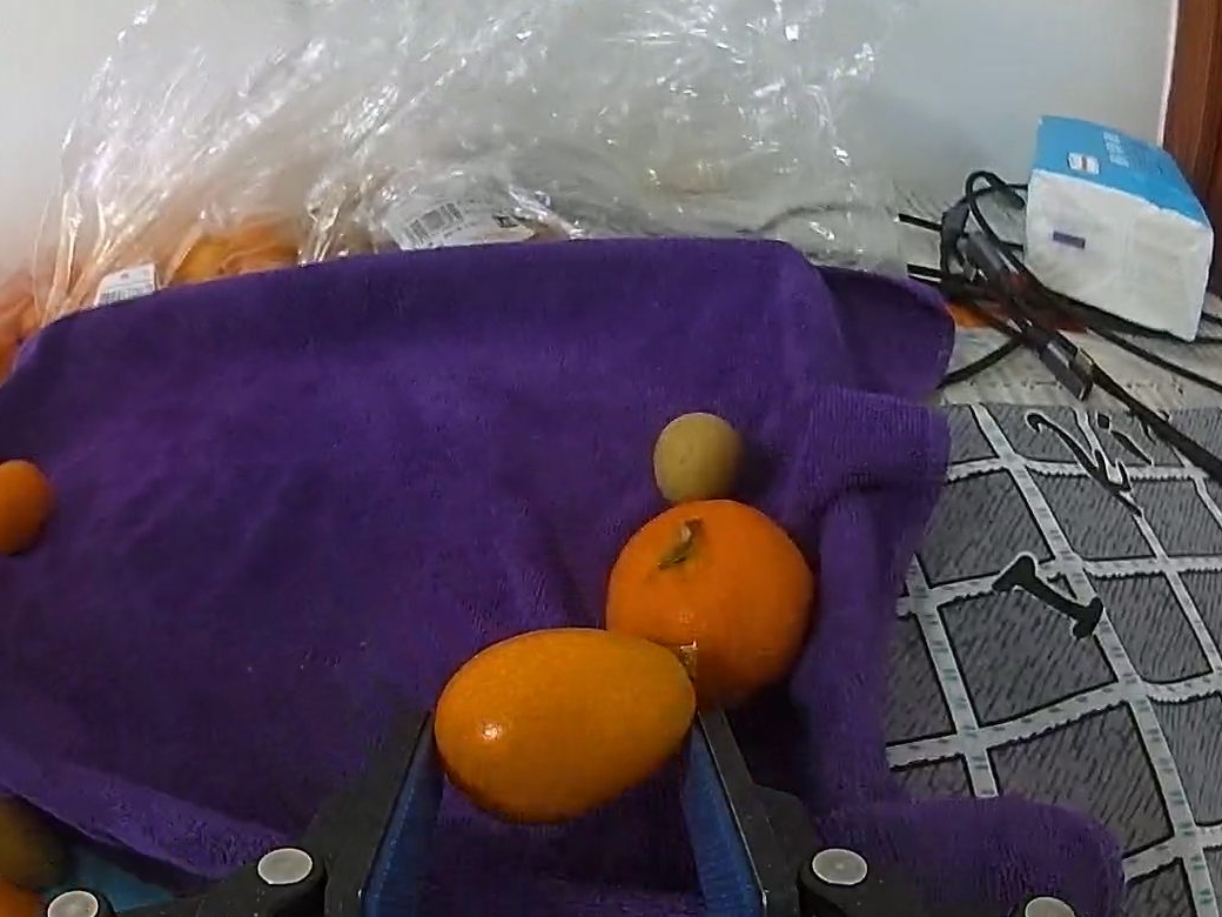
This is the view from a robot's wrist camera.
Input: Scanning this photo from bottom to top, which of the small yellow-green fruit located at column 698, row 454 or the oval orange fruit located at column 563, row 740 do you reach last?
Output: the small yellow-green fruit
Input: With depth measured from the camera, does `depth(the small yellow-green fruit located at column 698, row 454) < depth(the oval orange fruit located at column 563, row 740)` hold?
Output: no
